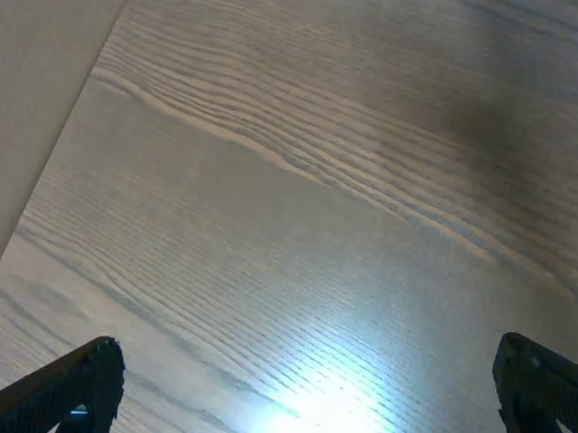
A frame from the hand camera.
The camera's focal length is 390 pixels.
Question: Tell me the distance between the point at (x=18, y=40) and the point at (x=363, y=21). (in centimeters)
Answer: about 32.1 cm

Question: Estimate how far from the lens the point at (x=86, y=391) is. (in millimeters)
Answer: about 82 mm

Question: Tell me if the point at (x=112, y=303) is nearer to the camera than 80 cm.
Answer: yes

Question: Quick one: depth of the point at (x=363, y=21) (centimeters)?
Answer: about 36.3 cm

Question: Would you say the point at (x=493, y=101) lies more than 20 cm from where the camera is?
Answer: yes

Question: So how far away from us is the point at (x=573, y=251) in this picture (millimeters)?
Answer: about 295 mm

